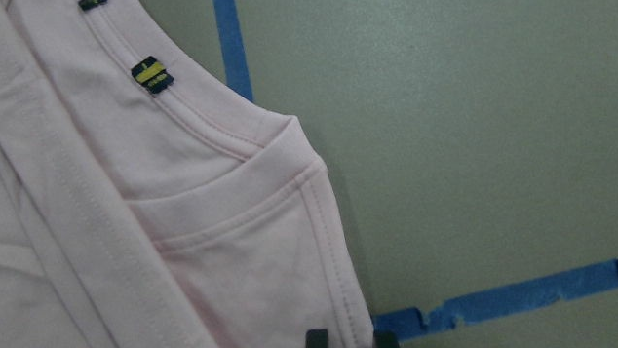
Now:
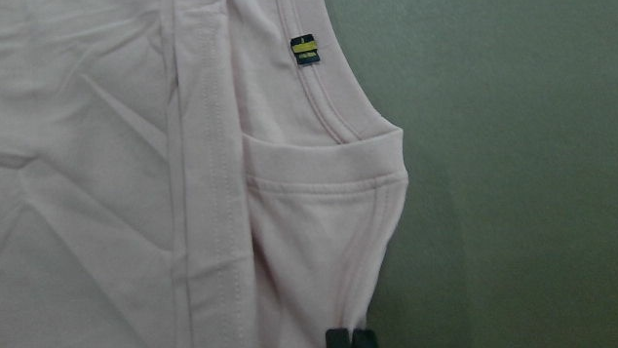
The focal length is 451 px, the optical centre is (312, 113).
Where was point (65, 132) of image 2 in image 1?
out of view
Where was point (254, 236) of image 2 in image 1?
moved
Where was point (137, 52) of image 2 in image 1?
out of view
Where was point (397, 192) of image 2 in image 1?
moved
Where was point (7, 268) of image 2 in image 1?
out of view
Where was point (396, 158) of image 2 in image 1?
moved
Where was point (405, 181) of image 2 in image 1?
moved
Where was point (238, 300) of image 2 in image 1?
out of view
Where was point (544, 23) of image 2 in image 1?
out of view
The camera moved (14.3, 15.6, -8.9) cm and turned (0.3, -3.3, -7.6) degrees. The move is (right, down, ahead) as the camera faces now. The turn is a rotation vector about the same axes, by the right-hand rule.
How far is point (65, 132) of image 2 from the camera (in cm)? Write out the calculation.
Same point in image 1: out of view, so can't triangulate
Depth: about 21.3 cm
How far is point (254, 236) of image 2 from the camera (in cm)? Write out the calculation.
Same point in image 1: it moved, so can't triangulate
Depth: about 19.4 cm
